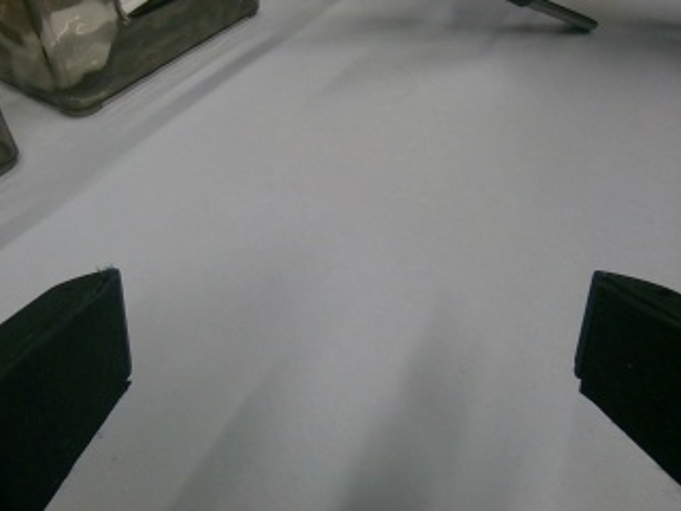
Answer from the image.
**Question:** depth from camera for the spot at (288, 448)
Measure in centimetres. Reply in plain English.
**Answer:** From the viewpoint of this photo, the spot at (288, 448) is 12.9 cm away.

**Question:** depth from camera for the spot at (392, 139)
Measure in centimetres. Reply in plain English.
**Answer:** From the viewpoint of this photo, the spot at (392, 139) is 22.6 cm away.

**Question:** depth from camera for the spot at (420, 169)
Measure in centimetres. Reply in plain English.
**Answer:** From the viewpoint of this photo, the spot at (420, 169) is 21.5 cm away.

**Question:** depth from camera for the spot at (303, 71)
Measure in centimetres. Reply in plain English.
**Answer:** From the viewpoint of this photo, the spot at (303, 71) is 25.3 cm away.

